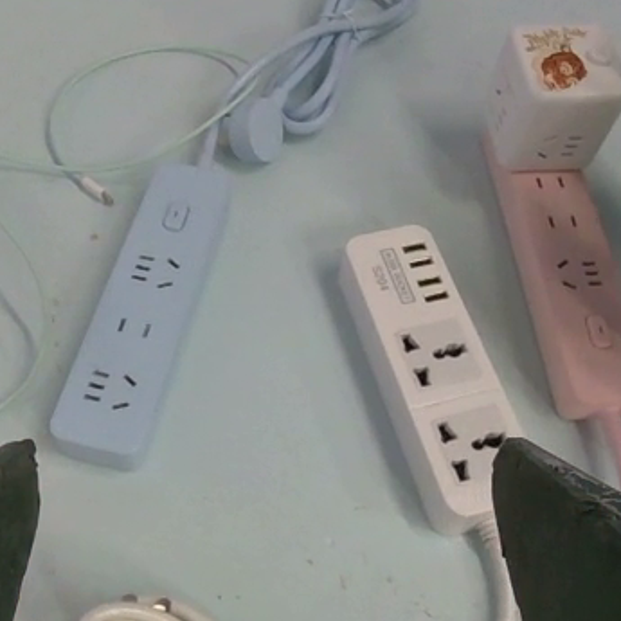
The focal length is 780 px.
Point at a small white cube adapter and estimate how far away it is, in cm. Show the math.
Position in the image: (560, 90)
Edge pixels: (555, 28), (559, 170)
Apparent size = √((559 - 555)² + (170 - 28)²) = 142 px
Actual size ≈ 7.5 cm
Depth = focal length × actual size / apparent size = 780 × 7.5 / 142 = 41.2 cm
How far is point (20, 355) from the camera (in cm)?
40.4
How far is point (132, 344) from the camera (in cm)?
37.9
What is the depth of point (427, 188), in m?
0.47
